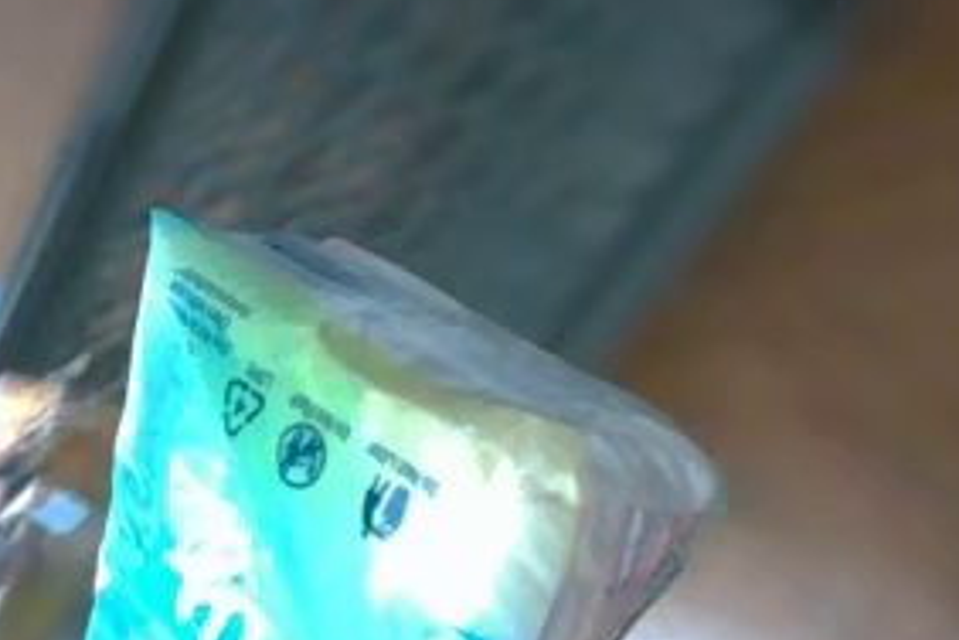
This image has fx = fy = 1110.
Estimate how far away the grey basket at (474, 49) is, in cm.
49.1
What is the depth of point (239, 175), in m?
0.47
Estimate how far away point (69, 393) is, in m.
0.52
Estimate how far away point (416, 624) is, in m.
0.08
